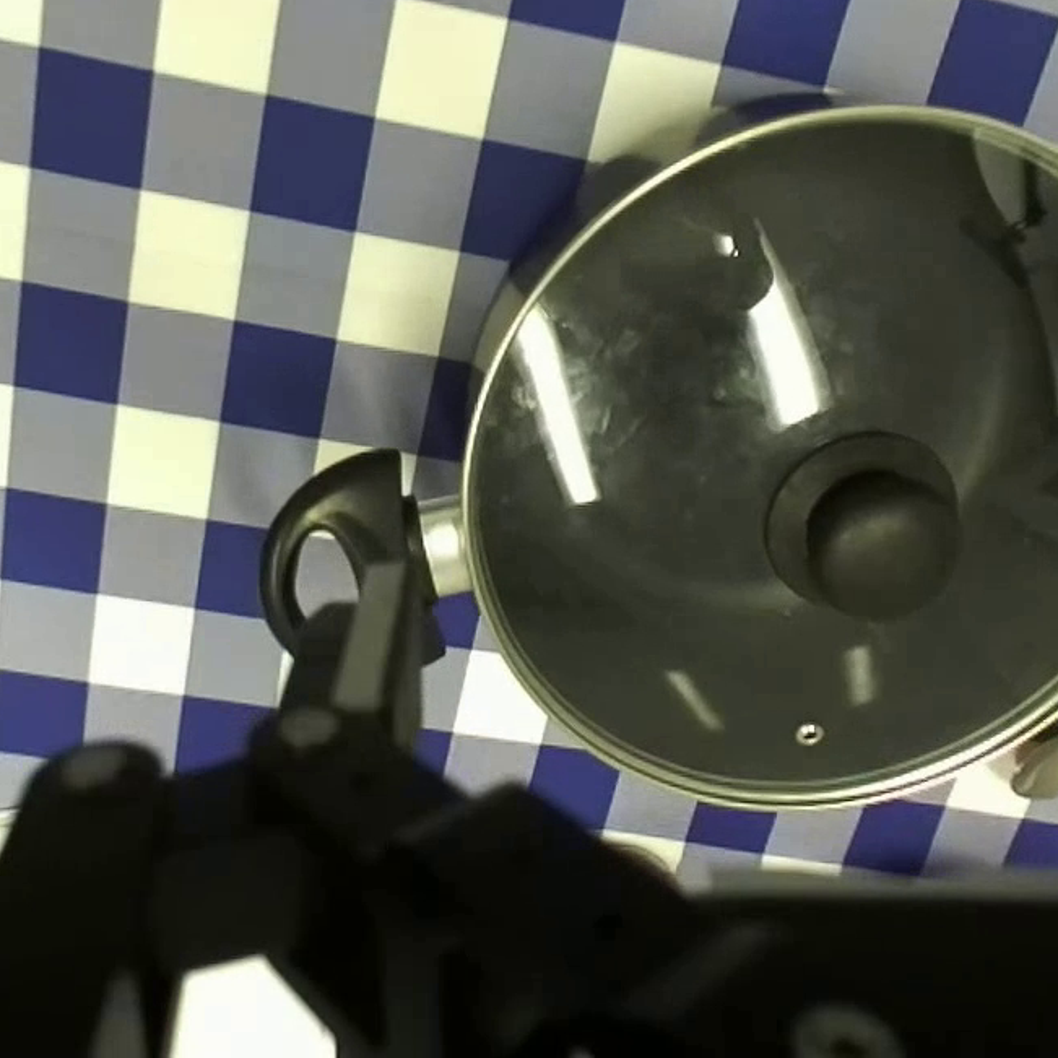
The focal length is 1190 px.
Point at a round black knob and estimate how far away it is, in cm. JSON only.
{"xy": [881, 524], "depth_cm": 34.9}
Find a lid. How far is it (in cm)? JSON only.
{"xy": [845, 410], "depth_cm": 39.8}
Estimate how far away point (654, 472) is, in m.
0.401
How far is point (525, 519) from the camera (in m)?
0.402
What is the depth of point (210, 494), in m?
0.499
